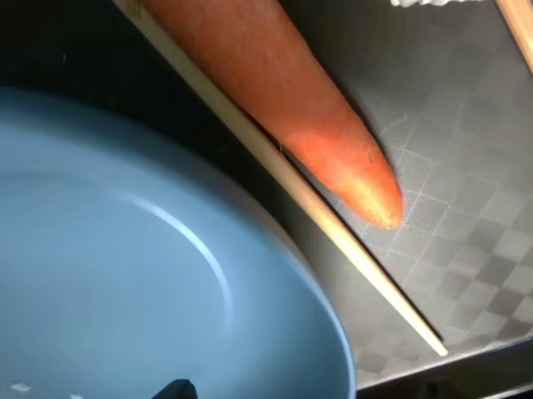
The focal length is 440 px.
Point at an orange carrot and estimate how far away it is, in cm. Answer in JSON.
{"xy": [327, 129], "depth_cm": 13.2}
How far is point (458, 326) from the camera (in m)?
0.186
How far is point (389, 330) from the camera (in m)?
0.189
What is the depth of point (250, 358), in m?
0.171
